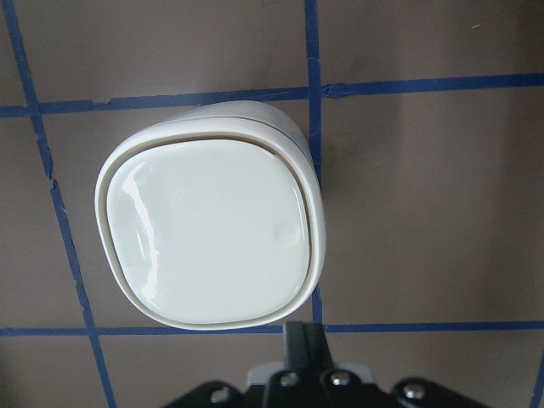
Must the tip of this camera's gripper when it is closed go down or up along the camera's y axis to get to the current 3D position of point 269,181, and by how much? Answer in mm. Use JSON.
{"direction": "up", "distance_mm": 71}

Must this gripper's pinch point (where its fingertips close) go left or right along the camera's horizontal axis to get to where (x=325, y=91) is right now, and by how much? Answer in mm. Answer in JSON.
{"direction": "right", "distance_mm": 29}

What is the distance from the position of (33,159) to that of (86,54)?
10.9cm

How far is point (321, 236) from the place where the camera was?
226mm

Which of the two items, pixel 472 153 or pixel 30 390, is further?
pixel 30 390

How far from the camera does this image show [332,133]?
0.334 m

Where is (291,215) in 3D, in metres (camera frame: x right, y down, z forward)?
(0.008, 0.008, 0.215)

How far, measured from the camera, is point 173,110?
1.095 feet

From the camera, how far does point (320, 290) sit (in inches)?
15.46

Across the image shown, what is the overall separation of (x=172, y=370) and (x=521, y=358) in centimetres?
37.7

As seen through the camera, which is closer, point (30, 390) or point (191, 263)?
point (191, 263)

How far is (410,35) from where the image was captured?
0.303 metres

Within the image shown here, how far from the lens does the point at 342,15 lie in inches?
11.83

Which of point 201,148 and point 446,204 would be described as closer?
point 201,148

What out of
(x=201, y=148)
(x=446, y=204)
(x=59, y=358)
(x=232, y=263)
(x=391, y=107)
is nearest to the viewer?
(x=201, y=148)

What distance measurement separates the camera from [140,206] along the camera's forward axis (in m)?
0.216

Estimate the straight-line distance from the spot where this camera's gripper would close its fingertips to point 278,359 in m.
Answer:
0.292

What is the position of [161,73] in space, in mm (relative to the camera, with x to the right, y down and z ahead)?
(-95, -105, 323)

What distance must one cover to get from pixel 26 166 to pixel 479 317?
0.458 m

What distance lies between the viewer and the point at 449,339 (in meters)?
0.406

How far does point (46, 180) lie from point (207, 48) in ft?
0.636

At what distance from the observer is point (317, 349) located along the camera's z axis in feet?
0.436

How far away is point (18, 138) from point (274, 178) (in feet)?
0.888

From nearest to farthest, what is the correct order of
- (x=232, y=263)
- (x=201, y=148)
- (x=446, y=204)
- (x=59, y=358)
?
(x=201, y=148), (x=232, y=263), (x=446, y=204), (x=59, y=358)

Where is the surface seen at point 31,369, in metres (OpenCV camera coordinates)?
(-0.285, 0.195, 0.452)

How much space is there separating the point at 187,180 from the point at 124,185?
3.5 cm

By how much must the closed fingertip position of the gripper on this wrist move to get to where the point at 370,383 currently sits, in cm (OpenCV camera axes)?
(1.6, -0.8, -4.8)
